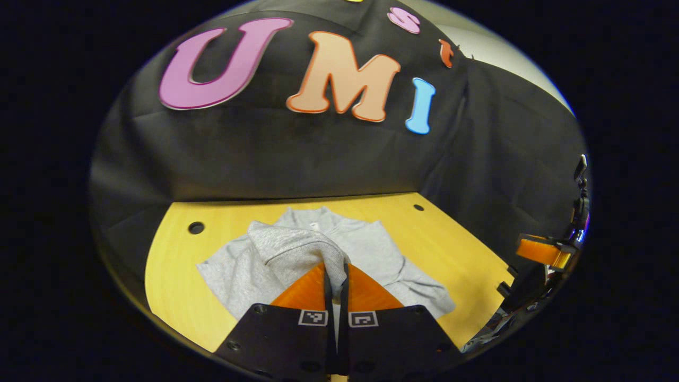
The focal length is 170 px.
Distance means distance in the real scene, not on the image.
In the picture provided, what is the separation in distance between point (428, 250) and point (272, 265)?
1.503ft

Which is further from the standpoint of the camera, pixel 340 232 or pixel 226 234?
pixel 340 232

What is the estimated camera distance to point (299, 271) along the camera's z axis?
0.452 ft

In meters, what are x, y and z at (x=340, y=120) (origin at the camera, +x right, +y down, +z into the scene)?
(0.004, -0.236, 0.428)

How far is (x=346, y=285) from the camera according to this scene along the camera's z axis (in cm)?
9.8

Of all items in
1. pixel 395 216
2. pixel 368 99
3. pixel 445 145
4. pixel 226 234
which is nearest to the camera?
pixel 226 234

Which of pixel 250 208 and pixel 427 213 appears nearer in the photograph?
pixel 250 208

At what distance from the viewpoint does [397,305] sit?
7.3 centimetres

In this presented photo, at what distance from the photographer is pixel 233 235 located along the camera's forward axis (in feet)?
1.14

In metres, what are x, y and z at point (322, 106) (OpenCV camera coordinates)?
(-0.042, -0.258, 0.378)

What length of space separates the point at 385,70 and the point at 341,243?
0.58 meters

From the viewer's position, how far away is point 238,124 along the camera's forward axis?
0.32 m

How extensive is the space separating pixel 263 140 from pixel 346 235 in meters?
0.35

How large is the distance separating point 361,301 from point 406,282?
30.7 centimetres

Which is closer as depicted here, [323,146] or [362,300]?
[362,300]

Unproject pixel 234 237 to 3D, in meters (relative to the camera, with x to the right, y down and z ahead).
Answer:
(-0.253, 0.116, 0.343)

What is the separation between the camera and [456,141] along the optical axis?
0.73 m

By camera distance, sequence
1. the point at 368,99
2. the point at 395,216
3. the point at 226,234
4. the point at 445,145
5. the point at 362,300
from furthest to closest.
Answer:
the point at 445,145 → the point at 395,216 → the point at 368,99 → the point at 226,234 → the point at 362,300

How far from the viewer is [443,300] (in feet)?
0.84

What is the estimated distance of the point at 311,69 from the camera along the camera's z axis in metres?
0.29

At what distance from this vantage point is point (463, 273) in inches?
13.86

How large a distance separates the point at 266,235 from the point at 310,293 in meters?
0.09

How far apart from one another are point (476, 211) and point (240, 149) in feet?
3.66
